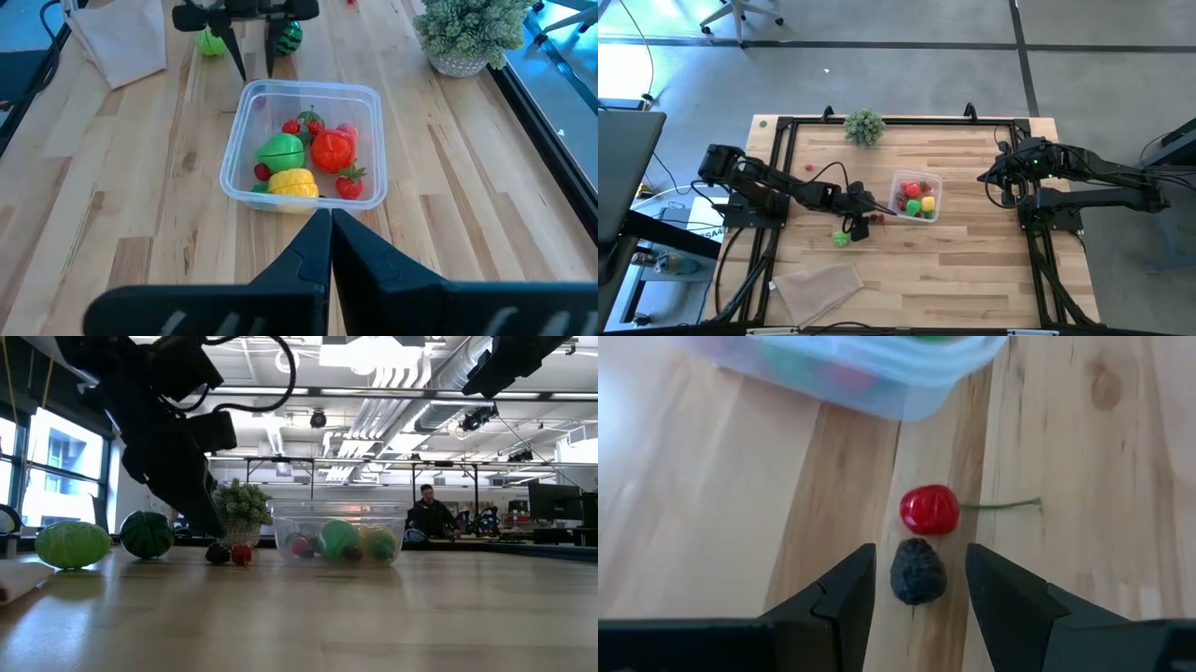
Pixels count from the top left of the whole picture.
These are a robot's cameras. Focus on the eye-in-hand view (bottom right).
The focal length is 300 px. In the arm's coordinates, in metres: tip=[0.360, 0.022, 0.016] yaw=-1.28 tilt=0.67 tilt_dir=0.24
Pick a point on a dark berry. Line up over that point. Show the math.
Dark berry: pixel (917, 570)
Going straight down, the gripper lands at: (923, 564)
Offset right in the image ≈ -0.003 m
Offset up in the image ≈ -0.002 m
Image right, in the arm's axes = (cos(yaw), sin(yaw)) = (cos(-1.28), sin(-1.28)) = (0.287, -0.958)
Image up, in the arm's axes = (-sin(yaw), cos(yaw)) = (0.958, 0.287)
Move = offset right × image right + offset up × image up = -0.003 × (0.287, -0.958) + (-0.002) × (0.958, 0.287) = (-0.003, 0.002) m
Target = tip + move = (0.360, 0.022) + (-0.003, 0.002) = (0.357, 0.024) m
Distance to move = √((-0.003)² + 0.002²) = 0.004 m
Lined up already (within 0.02 m)? 0.004 < 0.02, so yes
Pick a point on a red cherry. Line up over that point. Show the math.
Red cherry: pixel (930, 511)
Going straight down, the gripper lands at: (923, 564)
Offset right in the image ≈ 0.002 m
Offset up in the image ≈ 0.022 m
Image right, in the arm's axes = (cos(yaw), sin(yaw)) = (cos(-1.28), sin(-1.28)) = (0.287, -0.958)
Image up, in the arm's axes = (-sin(yaw), cos(yaw)) = (0.958, 0.287)
Move = offset right × image right + offset up × image up = 0.002 × (0.287, -0.958) + 0.022 × (0.958, 0.287) = (0.022, 0.004) m
Target = tip + move = (0.360, 0.022) + (0.022, 0.004) = (0.382, 0.026) m
Distance to move = √(0.022² + 0.004²) = 0.022 m
Lined up already (within 0.02 m)? 0.022 ≥ 0.02, so no
